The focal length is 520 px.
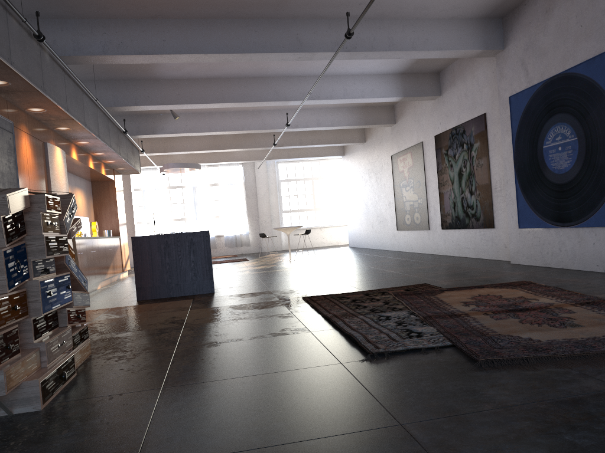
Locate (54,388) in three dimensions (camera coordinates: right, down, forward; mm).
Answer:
(-1612, 898, 3118)

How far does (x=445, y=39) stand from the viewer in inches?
322

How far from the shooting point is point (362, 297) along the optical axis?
19.9 ft

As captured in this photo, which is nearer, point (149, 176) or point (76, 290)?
point (76, 290)

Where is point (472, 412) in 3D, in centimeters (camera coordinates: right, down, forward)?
(66, 78, 233)

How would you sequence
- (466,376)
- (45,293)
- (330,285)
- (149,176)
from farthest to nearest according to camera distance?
1. (149,176)
2. (330,285)
3. (45,293)
4. (466,376)

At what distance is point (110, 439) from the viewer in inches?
93.2

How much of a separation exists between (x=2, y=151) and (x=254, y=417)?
12.5 ft

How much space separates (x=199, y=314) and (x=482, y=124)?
6.45m

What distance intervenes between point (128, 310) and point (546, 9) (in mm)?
7007

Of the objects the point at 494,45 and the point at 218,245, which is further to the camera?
the point at 218,245

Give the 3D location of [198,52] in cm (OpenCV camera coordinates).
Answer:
(-180, -264, 743)

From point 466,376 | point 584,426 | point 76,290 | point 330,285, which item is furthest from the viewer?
point 330,285

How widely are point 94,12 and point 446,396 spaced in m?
6.84

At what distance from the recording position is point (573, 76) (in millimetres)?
6859

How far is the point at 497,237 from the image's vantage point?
9520mm

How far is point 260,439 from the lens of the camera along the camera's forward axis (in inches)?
87.6

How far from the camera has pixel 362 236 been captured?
18265mm

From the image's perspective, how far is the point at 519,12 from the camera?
7.91 meters

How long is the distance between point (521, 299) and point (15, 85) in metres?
5.81

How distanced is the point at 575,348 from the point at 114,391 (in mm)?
2769

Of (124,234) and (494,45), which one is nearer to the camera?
(494,45)

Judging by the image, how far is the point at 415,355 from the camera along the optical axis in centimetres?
338
